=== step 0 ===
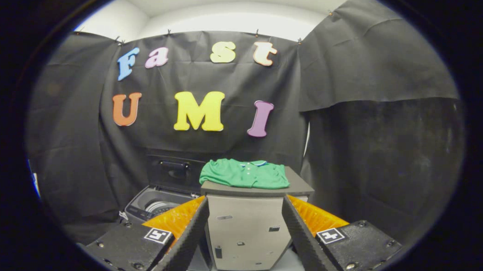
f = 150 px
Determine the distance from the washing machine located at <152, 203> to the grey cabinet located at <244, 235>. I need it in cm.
54 cm.
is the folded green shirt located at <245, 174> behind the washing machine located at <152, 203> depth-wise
No.
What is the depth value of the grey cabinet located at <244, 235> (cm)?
48 cm.
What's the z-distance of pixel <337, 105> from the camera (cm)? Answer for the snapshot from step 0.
67 cm.
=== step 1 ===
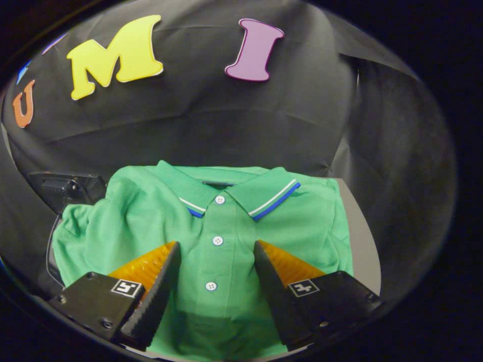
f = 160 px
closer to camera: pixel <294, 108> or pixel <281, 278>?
Pixel <281, 278>.
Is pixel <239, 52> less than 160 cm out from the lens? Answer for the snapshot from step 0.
Yes.
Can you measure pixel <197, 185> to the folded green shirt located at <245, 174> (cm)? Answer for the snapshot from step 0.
35 cm.
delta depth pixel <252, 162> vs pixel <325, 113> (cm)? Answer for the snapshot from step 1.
20 cm.
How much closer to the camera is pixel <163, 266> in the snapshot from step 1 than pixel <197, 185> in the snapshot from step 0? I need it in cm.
64 cm.
